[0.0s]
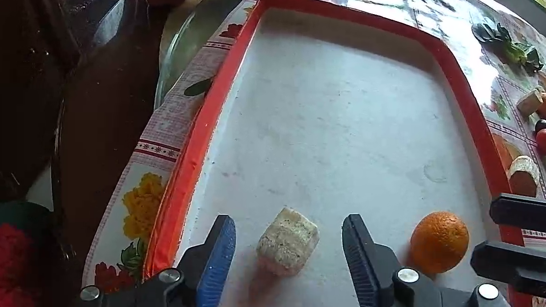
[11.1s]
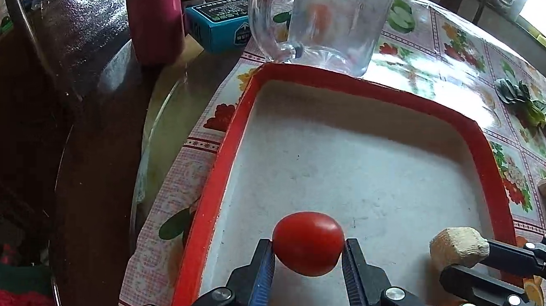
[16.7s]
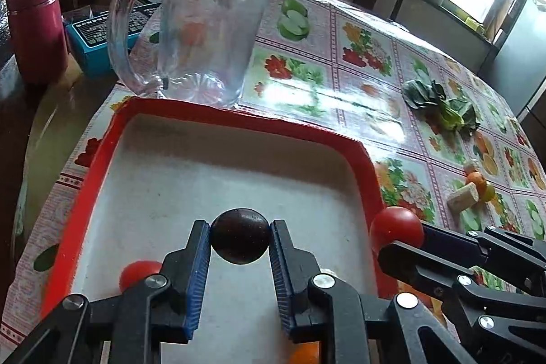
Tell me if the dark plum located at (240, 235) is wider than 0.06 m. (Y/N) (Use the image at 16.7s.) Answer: N
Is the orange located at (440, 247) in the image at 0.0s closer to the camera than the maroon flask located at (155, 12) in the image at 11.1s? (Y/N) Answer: Y
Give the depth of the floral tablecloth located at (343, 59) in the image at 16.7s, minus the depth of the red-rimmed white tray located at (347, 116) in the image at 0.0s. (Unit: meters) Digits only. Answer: 0.147
